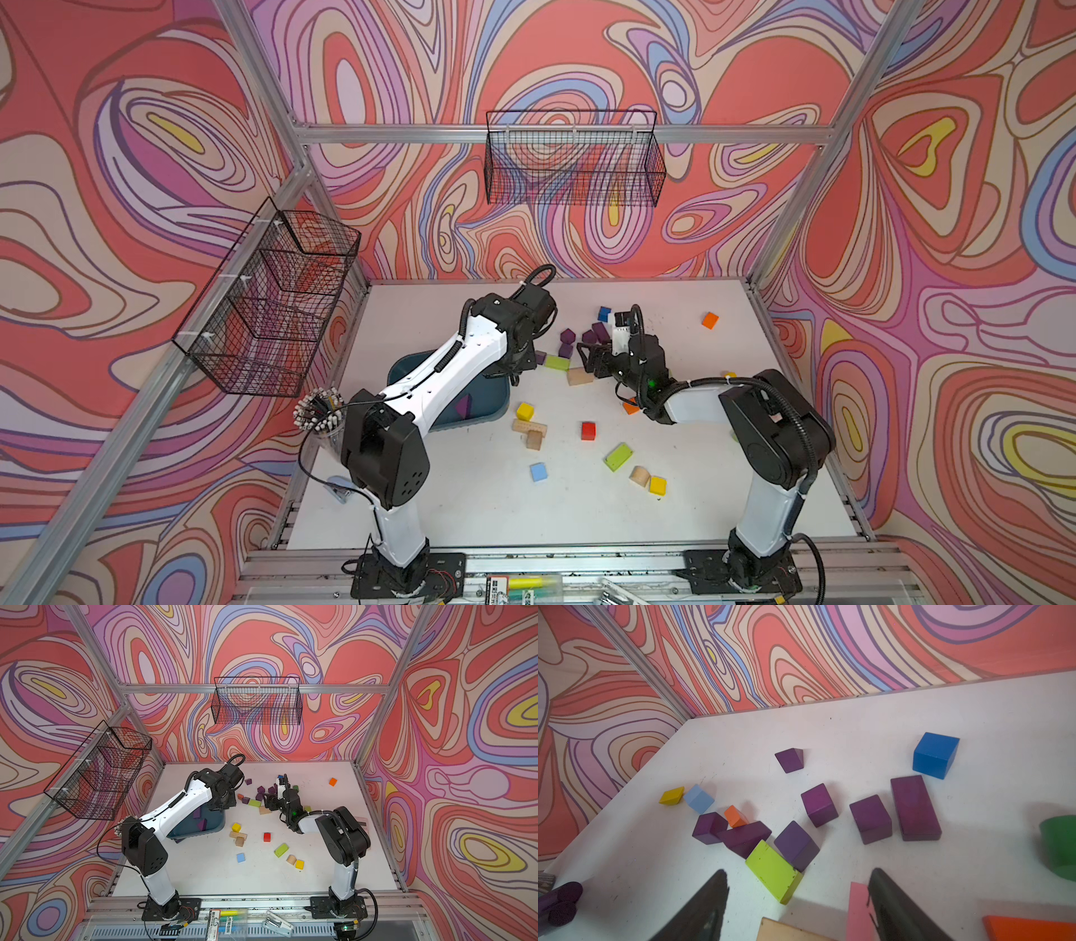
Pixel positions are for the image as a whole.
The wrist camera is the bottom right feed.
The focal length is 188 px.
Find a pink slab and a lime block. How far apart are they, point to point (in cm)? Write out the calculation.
Pink slab: at (857, 910), depth ≈ 13.8 cm
Lime block: at (771, 871), depth ≈ 19.5 cm
Offset across the image ≈ 7.0 cm
Depth offset = 19.5 − 13.8 = 5.7 cm
Distance = √(offset across the image² + depth offset²) = √(7.0² + 5.7²) = 9.0 cm
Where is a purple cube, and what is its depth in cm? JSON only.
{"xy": [796, 843], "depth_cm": 18.7}
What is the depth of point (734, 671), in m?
0.47
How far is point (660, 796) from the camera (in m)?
0.41
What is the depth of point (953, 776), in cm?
19.7
